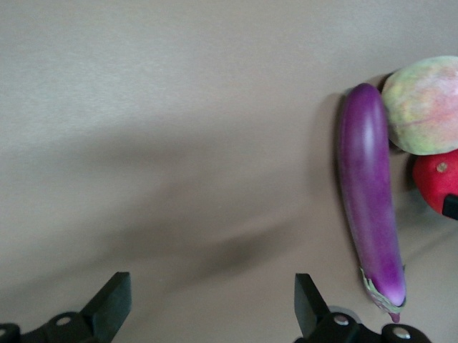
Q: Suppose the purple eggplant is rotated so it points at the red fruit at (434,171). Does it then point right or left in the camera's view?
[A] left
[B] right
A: B
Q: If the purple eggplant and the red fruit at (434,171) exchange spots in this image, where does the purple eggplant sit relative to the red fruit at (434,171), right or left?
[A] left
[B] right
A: B
